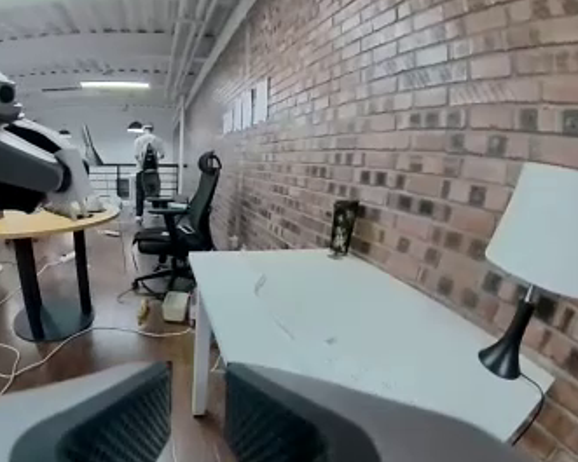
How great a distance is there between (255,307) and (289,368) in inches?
7.06

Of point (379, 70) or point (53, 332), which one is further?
point (53, 332)

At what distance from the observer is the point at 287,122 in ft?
4.886

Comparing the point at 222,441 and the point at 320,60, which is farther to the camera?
the point at 320,60

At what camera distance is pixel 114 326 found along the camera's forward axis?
135.5 cm

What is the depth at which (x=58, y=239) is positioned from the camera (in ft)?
7.885

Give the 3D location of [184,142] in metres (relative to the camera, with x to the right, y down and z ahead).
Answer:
(-1.848, -1.682, 4.456)

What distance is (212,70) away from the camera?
335.9cm

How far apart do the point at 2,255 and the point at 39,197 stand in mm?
3174

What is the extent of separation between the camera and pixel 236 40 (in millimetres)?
2310

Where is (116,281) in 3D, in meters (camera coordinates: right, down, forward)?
(-1.467, 0.452, 1.916)

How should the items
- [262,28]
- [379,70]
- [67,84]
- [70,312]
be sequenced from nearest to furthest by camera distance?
[379,70], [70,312], [262,28], [67,84]

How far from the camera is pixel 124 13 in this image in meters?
2.518

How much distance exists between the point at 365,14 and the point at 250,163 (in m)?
1.373

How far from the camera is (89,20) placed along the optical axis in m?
2.434

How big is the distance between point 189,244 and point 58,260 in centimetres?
153.9

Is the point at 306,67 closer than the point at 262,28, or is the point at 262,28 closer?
the point at 306,67

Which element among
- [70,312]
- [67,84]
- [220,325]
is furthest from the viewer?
[67,84]

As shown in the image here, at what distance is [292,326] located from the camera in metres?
0.497

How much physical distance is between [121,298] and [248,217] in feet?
3.939

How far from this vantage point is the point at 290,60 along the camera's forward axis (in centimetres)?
140.3

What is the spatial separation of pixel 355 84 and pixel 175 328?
1628mm

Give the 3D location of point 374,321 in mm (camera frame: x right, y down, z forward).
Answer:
(190, 191, 575)
